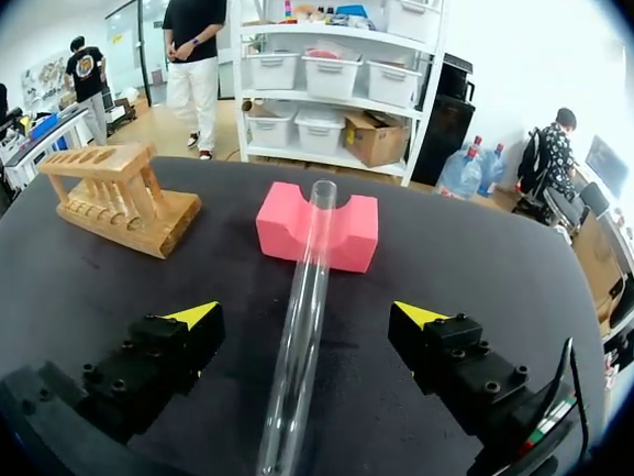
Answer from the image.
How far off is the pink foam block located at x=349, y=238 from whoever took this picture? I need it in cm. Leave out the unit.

14.3

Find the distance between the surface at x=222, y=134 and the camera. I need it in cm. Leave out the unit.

198.3

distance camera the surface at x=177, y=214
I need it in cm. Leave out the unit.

17.3

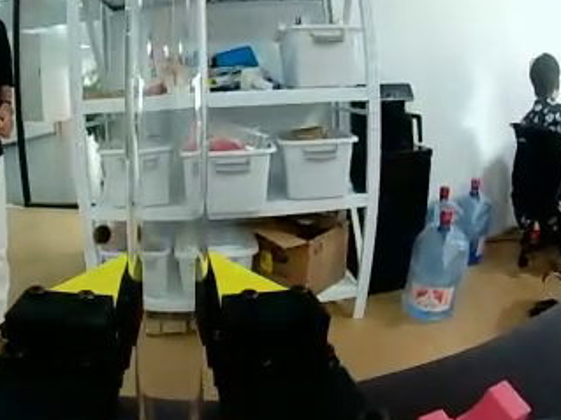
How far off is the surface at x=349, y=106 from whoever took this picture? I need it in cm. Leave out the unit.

184.0

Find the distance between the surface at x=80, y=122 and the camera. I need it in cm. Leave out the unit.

118.5

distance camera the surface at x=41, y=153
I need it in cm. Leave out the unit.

294.7

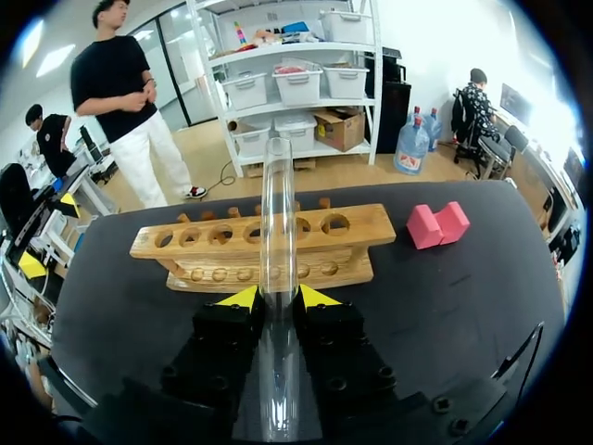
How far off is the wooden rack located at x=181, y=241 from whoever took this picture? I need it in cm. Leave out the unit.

15.4

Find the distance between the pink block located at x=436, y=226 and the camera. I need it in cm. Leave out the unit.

17.9

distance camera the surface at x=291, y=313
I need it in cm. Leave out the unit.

9.3

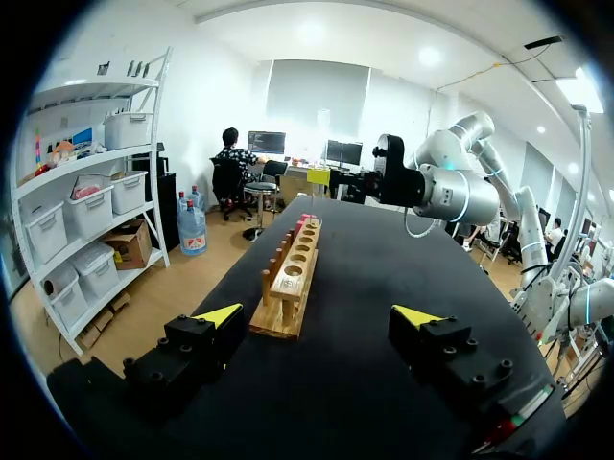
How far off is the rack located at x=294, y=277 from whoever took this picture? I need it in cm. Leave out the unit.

23.8

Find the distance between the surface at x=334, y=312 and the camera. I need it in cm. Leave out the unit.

30.4

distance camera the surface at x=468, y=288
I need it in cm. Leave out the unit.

39.4

